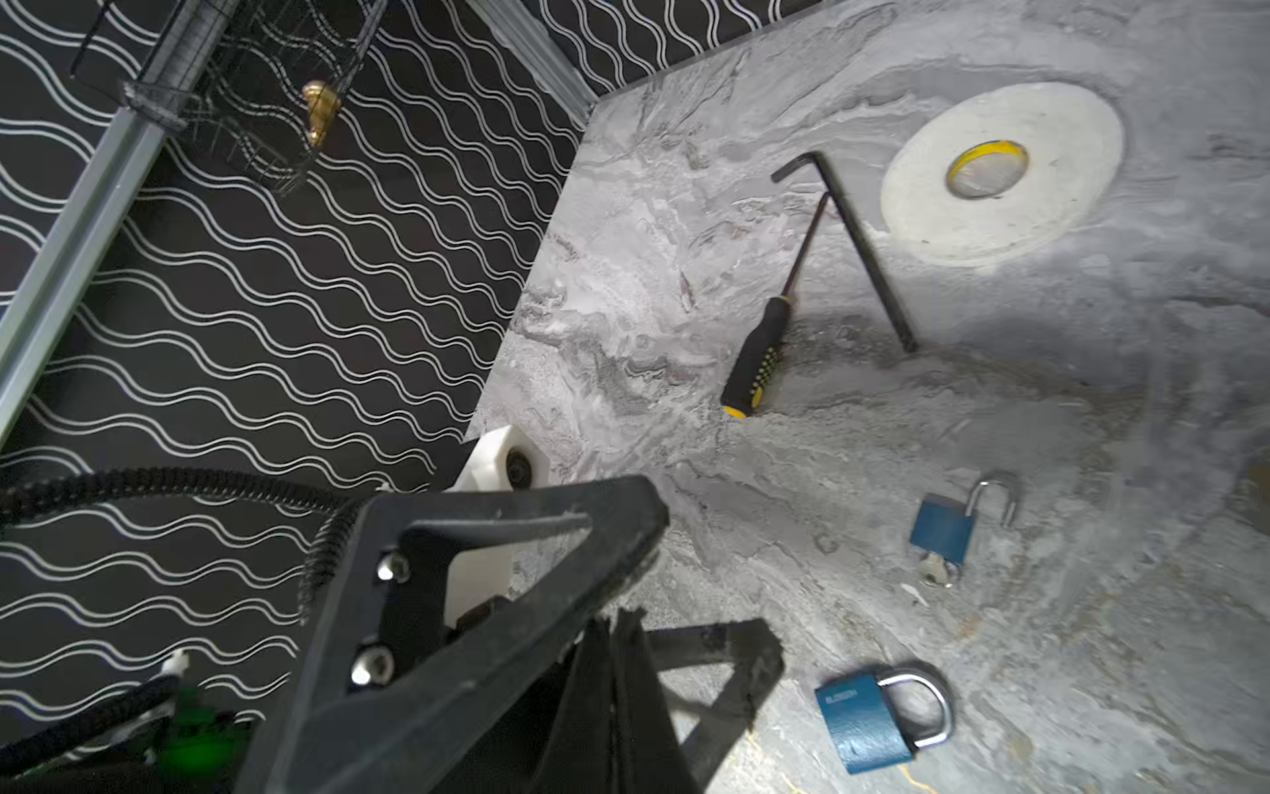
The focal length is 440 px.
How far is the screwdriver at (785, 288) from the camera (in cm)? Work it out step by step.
True size ≈ 19.3 cm
Opposite edges: (733, 415), (826, 192)
Size in the image = √((826 - 733)² + (415 - 192)²) = 242 px
Distance from the camera = focal length × true size / size in the image = 440 × 19.3 / 242 = 35.1 cm
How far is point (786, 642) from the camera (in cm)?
28.1
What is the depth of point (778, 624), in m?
0.287
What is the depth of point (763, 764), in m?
0.268
